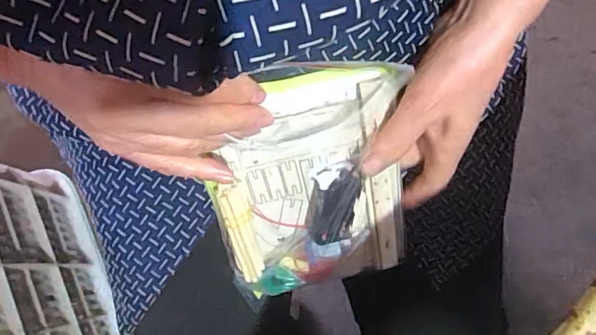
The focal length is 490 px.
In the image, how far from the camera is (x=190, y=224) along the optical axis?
380mm

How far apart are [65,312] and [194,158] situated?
325mm

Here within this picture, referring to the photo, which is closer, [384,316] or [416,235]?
[416,235]

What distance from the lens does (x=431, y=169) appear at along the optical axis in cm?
34.7

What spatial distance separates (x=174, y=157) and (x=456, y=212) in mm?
240

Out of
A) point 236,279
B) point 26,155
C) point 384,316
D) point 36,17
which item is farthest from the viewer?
point 26,155

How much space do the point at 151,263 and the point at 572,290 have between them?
0.77 meters

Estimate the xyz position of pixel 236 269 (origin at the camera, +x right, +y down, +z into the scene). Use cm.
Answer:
(-4.9, 8.2, 39.6)

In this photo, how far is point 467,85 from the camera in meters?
0.30

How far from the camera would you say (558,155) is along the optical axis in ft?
3.11

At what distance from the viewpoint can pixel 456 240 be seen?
1.363 ft

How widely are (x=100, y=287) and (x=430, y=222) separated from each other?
424mm

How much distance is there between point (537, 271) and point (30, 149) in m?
1.01

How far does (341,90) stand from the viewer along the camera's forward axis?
318 millimetres

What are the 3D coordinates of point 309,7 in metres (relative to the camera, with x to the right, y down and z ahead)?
(0.004, -0.050, 0.156)

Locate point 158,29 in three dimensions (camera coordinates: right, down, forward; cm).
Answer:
(-4.2, -4.2, 15.1)

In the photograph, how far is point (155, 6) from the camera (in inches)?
5.93

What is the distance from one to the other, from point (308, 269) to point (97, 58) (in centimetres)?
26.9

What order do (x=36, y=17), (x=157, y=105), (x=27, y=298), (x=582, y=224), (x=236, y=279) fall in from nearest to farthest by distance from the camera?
(x=36, y=17) → (x=157, y=105) → (x=236, y=279) → (x=27, y=298) → (x=582, y=224)

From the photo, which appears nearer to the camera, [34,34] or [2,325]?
[34,34]

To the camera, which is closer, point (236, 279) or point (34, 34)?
point (34, 34)

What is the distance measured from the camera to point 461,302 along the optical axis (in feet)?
1.70

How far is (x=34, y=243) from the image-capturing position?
519mm
